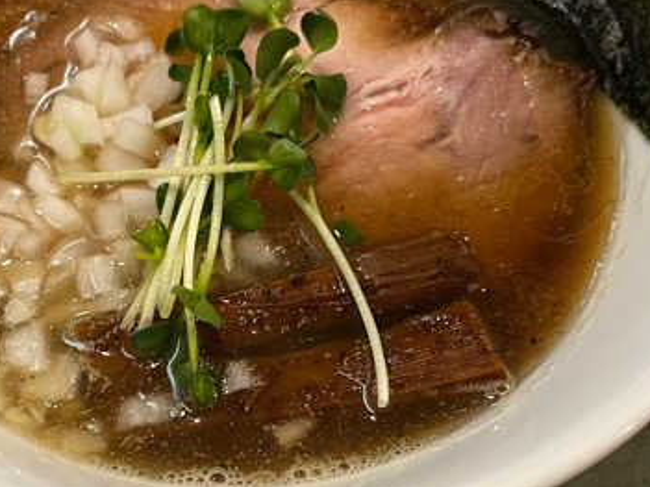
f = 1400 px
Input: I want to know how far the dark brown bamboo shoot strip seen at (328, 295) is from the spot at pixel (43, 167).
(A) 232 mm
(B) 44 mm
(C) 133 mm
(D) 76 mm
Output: D
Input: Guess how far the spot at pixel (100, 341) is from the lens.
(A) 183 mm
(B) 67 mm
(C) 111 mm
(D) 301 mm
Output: D
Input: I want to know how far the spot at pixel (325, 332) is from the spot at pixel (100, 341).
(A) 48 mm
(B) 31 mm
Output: A
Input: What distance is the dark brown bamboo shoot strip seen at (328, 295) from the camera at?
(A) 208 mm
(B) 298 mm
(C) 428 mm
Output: B
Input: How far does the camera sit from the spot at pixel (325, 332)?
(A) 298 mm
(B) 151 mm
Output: A
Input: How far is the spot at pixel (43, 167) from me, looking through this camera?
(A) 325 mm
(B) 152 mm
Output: A
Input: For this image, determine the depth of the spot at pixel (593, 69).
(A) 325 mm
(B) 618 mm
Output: A
